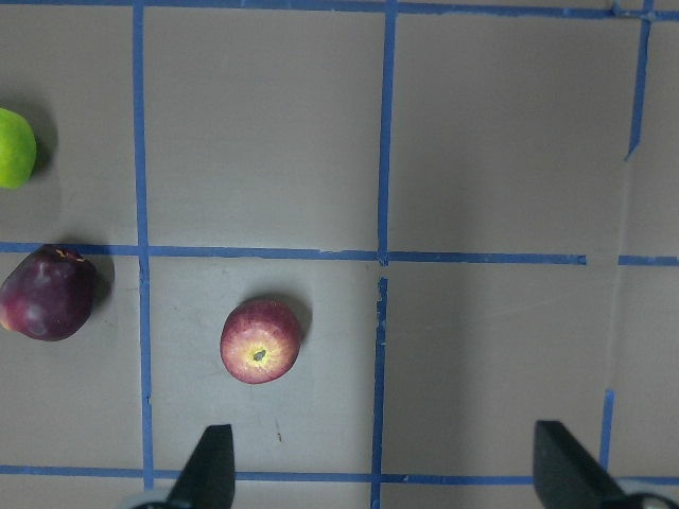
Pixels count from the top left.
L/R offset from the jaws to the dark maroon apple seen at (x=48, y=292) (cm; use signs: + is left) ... 27.0
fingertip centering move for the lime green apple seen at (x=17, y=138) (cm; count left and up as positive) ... 30.0, 13.0
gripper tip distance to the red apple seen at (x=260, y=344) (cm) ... 29.1
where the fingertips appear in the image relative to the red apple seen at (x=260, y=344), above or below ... below
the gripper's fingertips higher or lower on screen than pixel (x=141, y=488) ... higher
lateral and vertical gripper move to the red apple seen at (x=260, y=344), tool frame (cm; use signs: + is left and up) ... 8.7, -5.2
